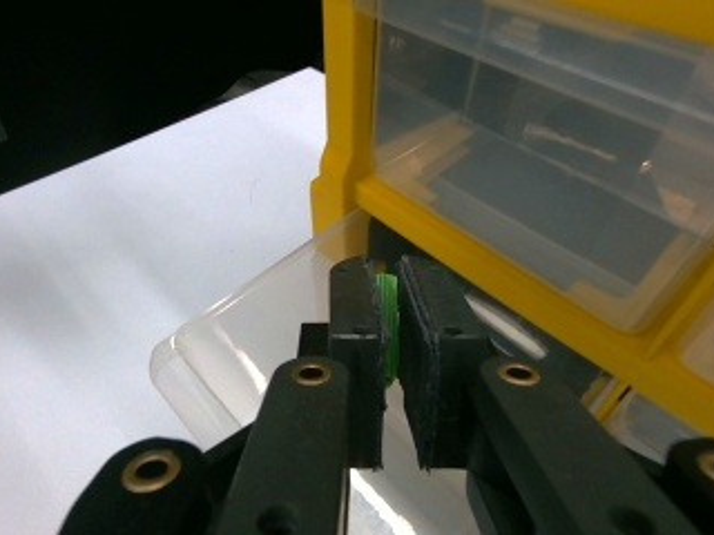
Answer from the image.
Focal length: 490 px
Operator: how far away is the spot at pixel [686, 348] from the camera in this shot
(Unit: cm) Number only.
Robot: 13.7
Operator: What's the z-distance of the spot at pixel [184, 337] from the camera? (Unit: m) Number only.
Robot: 0.170
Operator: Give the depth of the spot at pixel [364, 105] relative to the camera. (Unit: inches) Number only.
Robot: 7.0
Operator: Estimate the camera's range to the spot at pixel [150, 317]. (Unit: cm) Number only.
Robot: 30.4
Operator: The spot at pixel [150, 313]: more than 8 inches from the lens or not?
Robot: Yes
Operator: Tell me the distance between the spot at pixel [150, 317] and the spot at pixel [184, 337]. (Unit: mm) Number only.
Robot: 152
